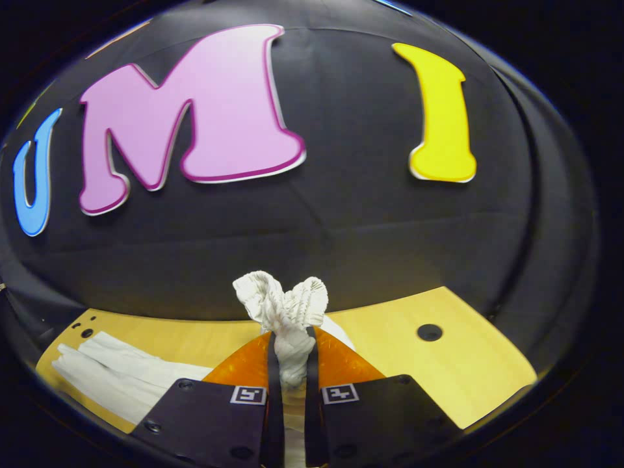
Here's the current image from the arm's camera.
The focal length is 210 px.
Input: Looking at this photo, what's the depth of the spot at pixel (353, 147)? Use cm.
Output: 26.5cm
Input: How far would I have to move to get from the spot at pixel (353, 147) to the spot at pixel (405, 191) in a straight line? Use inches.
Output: 4.8in
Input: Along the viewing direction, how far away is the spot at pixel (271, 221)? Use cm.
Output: 29.7cm
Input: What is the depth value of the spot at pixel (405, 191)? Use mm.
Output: 314mm
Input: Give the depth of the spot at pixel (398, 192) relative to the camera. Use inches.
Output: 12.3in
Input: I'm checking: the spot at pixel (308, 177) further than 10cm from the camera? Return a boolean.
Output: true
